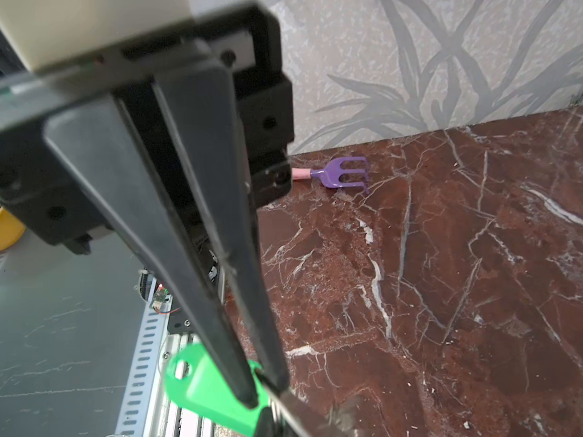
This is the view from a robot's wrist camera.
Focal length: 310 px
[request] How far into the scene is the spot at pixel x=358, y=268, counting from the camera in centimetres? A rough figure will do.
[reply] 48 centimetres
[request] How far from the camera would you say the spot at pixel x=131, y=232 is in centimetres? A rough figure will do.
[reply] 7 centimetres
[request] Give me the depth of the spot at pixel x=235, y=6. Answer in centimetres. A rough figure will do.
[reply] 11 centimetres
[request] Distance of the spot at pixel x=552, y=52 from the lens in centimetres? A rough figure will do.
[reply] 63 centimetres
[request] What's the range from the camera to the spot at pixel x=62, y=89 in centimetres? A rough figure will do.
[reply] 8 centimetres
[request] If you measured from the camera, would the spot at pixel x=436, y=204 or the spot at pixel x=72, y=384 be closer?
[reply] the spot at pixel x=72, y=384
